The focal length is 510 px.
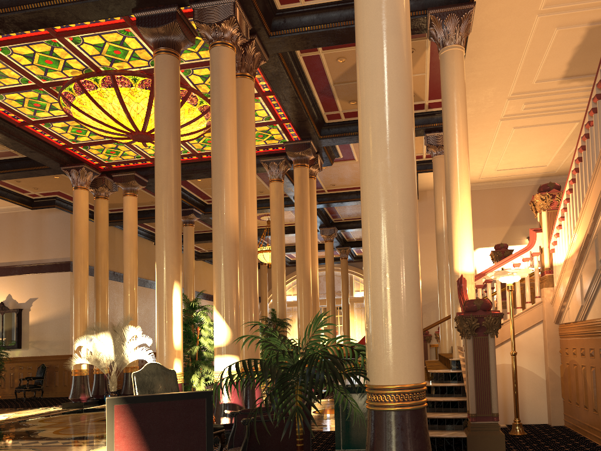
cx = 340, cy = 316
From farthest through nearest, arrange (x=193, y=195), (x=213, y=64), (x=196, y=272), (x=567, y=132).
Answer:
(x=196, y=272), (x=193, y=195), (x=567, y=132), (x=213, y=64)

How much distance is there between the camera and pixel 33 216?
16750 millimetres

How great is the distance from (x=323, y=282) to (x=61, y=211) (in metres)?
14.8

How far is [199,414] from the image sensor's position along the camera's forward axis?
130 inches

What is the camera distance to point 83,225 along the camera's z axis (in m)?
12.5

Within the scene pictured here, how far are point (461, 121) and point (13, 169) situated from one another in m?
11.4

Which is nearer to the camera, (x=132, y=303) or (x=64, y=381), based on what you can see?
(x=132, y=303)

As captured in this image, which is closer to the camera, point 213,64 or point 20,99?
point 213,64

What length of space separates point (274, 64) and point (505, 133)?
6.76 m

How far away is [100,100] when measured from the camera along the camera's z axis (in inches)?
366

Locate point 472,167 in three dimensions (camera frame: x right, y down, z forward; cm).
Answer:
(383, -441, 1511)

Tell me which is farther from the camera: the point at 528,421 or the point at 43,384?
the point at 43,384

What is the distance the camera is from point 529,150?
13919mm

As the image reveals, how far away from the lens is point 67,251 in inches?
649

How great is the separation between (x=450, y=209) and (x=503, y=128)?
21.3 feet

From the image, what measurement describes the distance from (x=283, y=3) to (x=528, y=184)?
11.3m

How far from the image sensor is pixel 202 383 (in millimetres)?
7371

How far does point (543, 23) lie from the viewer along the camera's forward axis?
836 centimetres

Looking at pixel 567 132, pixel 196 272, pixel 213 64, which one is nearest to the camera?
pixel 213 64

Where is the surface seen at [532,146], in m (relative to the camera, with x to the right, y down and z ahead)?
(5.06, -4.55, 13.67)

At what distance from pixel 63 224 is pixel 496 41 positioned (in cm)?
1410

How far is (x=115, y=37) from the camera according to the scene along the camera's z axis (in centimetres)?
803

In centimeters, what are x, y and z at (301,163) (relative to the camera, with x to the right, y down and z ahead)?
(-95, -350, 1167)
